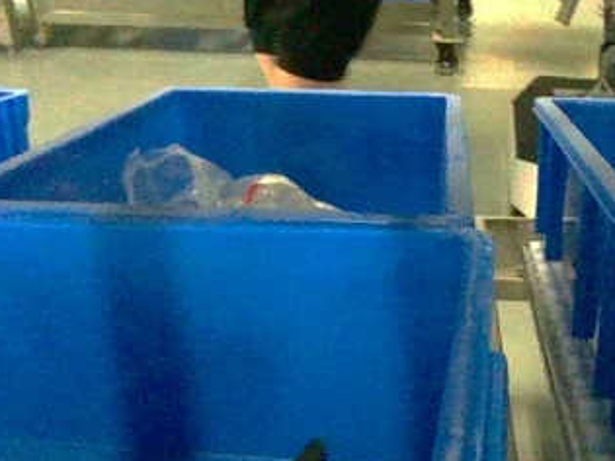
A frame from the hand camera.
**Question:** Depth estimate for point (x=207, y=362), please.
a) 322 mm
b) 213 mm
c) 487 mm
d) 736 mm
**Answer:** c) 487 mm

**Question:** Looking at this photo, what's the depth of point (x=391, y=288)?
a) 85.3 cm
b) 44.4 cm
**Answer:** b) 44.4 cm

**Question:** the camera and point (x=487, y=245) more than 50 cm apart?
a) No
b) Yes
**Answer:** a) No

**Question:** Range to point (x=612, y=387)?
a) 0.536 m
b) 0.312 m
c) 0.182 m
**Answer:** a) 0.536 m

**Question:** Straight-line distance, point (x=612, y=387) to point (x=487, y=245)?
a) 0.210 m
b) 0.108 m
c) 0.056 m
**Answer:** a) 0.210 m

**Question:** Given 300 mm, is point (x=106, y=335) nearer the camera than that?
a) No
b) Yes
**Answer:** a) No

